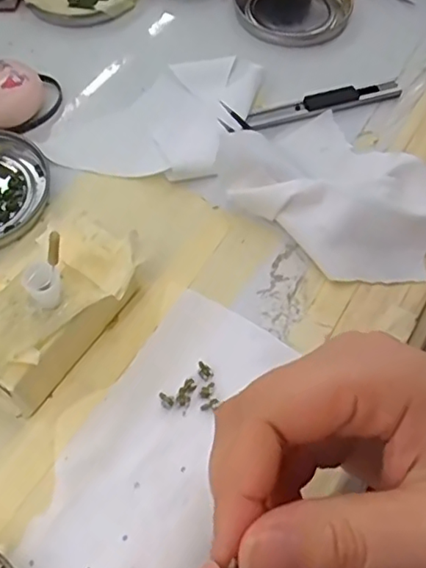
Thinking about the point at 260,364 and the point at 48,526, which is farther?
the point at 260,364

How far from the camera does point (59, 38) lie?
37.2cm

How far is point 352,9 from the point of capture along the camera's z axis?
39.0 cm

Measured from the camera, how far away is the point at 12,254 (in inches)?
11.41

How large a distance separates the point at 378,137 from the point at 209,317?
153 mm

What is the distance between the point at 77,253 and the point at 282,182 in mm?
108

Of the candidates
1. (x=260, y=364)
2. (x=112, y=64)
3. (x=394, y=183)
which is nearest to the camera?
(x=260, y=364)

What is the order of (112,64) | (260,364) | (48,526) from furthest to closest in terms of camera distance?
(112,64), (260,364), (48,526)

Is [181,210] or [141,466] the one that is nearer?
[141,466]

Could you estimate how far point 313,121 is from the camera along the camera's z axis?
338 mm

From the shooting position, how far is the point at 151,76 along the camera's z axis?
35.4 cm

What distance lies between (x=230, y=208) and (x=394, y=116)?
12.1cm

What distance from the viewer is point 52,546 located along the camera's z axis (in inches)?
8.90

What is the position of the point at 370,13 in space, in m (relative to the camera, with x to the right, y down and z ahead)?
(0.108, -0.185, 0.391)

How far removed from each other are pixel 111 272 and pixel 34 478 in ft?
0.290

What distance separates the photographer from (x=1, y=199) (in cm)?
30.5

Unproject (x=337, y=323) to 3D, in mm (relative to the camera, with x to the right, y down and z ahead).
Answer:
(58, 18, 273)

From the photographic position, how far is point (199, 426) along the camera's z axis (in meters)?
0.250

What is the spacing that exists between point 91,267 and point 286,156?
12.5 cm

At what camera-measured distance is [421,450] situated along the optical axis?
0.548 ft

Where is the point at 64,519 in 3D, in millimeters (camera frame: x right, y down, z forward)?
(-58, 92, 230)

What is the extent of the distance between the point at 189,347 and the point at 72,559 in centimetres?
9.6

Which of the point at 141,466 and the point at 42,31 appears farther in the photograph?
the point at 42,31
